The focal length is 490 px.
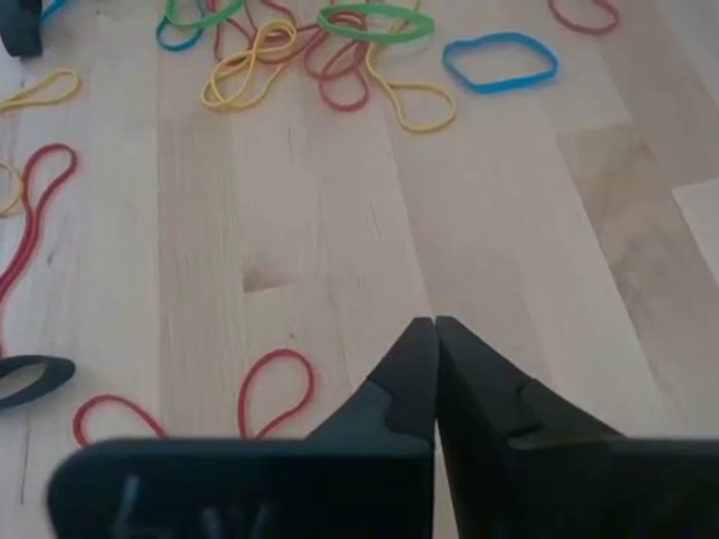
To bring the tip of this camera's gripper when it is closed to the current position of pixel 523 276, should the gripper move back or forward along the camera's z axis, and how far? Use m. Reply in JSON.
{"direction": "forward", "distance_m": 0.136}

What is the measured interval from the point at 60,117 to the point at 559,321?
13.12 inches

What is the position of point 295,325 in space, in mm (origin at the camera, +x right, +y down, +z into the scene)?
(-32, 29, 250)

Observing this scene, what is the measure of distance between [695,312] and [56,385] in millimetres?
318

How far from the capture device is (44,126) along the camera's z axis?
324 millimetres

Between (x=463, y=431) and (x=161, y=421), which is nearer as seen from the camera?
(x=463, y=431)

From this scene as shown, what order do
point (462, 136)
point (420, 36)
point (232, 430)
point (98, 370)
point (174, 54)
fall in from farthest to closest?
point (174, 54)
point (420, 36)
point (462, 136)
point (98, 370)
point (232, 430)

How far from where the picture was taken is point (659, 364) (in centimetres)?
22.0

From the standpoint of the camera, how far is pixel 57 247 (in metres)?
0.287

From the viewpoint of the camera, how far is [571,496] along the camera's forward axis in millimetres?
44

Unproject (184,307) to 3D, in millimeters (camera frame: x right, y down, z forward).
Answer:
(-92, 20, 262)

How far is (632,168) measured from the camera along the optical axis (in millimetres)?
260

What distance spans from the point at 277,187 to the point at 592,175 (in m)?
0.177

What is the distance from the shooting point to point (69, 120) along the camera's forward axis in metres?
0.324

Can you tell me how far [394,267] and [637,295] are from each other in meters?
0.122

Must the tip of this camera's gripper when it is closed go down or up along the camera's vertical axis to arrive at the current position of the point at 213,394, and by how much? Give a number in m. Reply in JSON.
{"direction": "down", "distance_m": 0.043}

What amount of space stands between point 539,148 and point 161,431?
0.818 feet

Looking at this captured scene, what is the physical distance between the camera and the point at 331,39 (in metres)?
0.323

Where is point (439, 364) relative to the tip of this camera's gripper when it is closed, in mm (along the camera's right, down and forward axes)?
(-1, -1, -22)

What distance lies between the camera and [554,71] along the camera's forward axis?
290mm

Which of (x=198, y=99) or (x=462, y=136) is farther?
(x=198, y=99)

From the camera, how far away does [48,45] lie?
355mm

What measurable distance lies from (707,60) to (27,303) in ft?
1.376

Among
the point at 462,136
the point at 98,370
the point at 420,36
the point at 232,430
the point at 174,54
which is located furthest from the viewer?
the point at 174,54

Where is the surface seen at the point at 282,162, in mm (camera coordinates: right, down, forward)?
(-45, -63, 290)

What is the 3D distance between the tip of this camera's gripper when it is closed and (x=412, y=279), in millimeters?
144

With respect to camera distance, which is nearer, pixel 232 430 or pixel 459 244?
pixel 232 430
